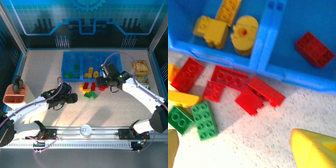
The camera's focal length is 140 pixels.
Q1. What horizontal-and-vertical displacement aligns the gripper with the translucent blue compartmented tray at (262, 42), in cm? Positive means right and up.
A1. 3.6, 4.5

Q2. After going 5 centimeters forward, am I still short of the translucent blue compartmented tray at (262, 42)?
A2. yes

